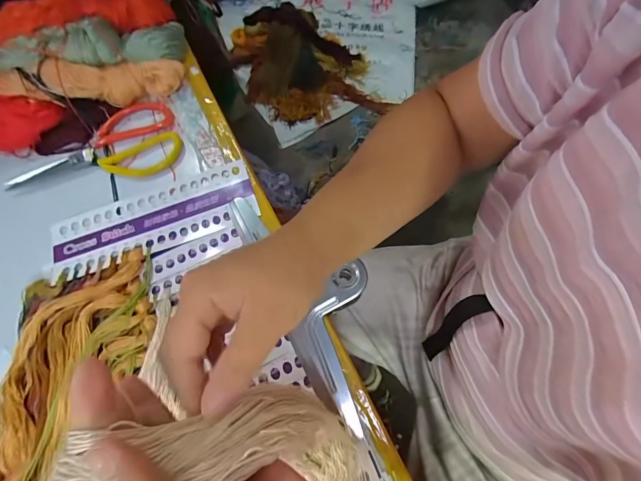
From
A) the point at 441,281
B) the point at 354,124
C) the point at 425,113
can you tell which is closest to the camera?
the point at 425,113

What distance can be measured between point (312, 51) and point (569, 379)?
4.070 feet

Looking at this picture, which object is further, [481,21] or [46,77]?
[481,21]

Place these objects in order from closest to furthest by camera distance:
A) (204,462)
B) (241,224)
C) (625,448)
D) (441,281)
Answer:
(204,462) → (625,448) → (241,224) → (441,281)

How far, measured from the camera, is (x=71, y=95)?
0.45 metres

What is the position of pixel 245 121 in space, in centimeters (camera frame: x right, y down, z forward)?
(-25.2, -40.6, 118.3)

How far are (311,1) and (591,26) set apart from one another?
1.45 m

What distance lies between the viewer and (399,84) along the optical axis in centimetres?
121.2

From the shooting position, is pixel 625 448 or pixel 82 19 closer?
pixel 625 448

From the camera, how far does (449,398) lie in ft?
1.27

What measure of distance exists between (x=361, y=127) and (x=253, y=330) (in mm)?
1093

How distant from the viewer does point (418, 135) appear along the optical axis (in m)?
0.29

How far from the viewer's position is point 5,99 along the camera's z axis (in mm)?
451

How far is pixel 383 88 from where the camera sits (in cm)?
120.1

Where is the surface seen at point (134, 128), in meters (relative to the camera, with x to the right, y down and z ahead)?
(-0.251, -0.152, 0.479)

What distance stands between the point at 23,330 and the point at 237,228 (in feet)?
0.81

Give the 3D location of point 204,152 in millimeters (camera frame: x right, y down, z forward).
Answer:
(-152, -116, 460)

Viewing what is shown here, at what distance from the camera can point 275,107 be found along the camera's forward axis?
46.95 inches

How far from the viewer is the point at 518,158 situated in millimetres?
278

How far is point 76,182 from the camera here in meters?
0.45

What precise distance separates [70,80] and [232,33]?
1.03 metres

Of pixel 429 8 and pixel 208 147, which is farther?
pixel 429 8

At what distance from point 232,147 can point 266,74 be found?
90.0 centimetres
